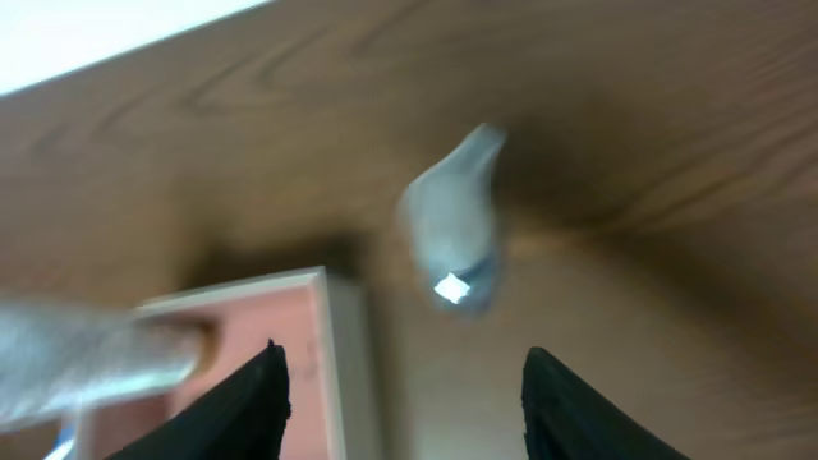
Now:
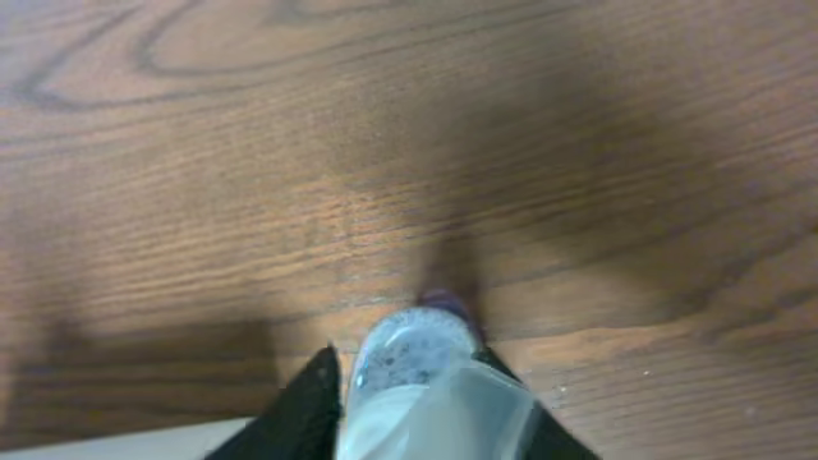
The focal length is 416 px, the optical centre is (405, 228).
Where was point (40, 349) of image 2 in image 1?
[202, 255]
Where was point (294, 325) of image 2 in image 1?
[368, 234]
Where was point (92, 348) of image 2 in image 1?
[236, 253]
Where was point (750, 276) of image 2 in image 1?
[649, 194]
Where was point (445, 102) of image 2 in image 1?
[463, 99]
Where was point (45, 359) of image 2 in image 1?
[206, 261]
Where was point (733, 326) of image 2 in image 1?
[638, 223]
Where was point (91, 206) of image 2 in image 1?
[235, 168]
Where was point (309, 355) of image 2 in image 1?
[377, 252]
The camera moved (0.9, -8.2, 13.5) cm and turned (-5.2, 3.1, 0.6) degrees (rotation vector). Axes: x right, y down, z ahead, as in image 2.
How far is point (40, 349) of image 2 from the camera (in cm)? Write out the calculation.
Same point in image 1: (202, 255)
Lens distortion: small
Without the rotation = (202, 255) rotated by (5.2, -3.1, -0.6) degrees = (174, 220)
Shift in x = 174 − 40 = 134 px
Pixels from centre = 174 − 405 = -231 px
Depth = (focal length × move right − pixels from centre × move ahead) / shift = (416 × 0.9 − (-231) × 13.5) / 134 = (374.4 − (-3118.5)) / 134 = 3492.9 / 134 = 26.1 cm
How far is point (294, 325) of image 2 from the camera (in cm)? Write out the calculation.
Same point in image 1: (368, 234)
Lens distortion: small
Without the rotation = (368, 234) rotated by (5.2, -3.1, -0.6) degrees = (345, 197)
Shift in y = 197 − 325 = -128 px
Pixels from centre = 197 − 228 = -31 px
Depth = (focal length × move down − pixels from centre × move ahead) / shift = (416 × (-8.2) − (-31) × 13.5) / (-128) = (-3411.2 − (-418.5)) / (-128) = -2992.7 / (-128) = 23.4 cm
